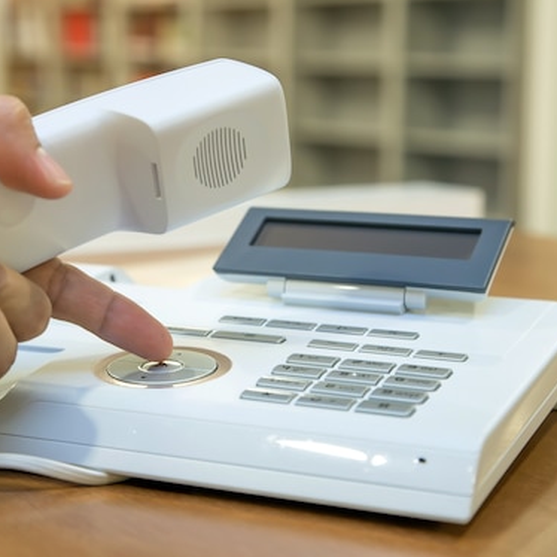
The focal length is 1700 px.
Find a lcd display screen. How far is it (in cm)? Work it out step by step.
Position in the image: (368, 240)
Opposite edges: (258, 234), (475, 243)
Size in pixels = √((475 − 258)² + (243 − 234)²) = 217 px
Real size ≈ 7.9 cm
Distance from the camera = focal length × real size / size in pixels = 1700 × 7.9 / 217 = 61.9 cm
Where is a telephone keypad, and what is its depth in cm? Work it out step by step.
Position in the image: (340, 370)
Opposite edges: (170, 331), (444, 382)
Size in pixels = √((444 − 170)² + (382 − 331)²) = 279 px
Real size ≈ 8.3 cm
Distance from the camera = focal length × real size / size in pixels = 1700 × 8.3 / 279 = 50.6 cm
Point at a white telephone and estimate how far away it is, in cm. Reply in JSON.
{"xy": [310, 370], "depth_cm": 51.8}
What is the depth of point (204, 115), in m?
0.539
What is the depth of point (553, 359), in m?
0.526
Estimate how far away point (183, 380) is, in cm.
51.9
